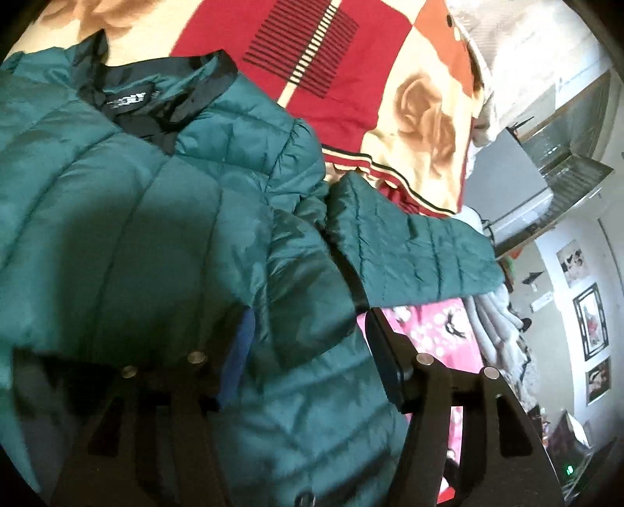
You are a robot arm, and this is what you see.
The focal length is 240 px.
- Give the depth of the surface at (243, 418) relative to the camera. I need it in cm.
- about 10.0 centimeters
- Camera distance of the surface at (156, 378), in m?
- about 0.061 meters
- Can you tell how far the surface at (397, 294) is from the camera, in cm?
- about 29.5 centimeters
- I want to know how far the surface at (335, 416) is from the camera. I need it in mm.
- about 139 millimeters
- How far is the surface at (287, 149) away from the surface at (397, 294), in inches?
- about 8.7 inches
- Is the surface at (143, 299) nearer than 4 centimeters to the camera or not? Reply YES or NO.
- NO
